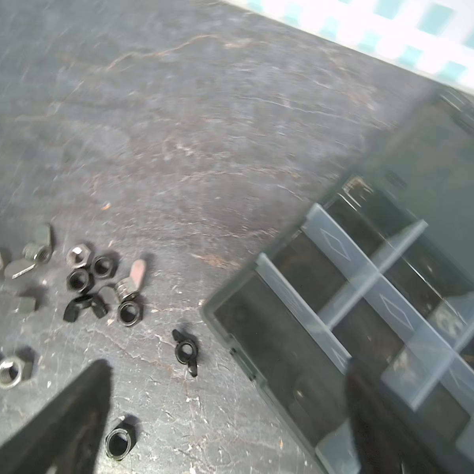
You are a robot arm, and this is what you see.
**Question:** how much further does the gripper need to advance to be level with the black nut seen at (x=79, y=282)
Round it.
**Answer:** about 0.15 m

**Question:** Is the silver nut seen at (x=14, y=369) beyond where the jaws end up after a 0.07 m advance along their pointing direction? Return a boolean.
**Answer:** true

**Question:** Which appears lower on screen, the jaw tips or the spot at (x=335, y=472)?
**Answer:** the spot at (x=335, y=472)

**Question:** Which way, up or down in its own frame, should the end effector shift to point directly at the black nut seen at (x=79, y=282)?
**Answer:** down

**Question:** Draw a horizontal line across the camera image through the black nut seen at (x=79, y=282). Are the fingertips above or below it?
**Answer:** below

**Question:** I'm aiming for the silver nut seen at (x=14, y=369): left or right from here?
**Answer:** left

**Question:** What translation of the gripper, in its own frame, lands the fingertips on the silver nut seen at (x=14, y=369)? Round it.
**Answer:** 0.19 m to the left; 0.12 m down; 0.10 m forward

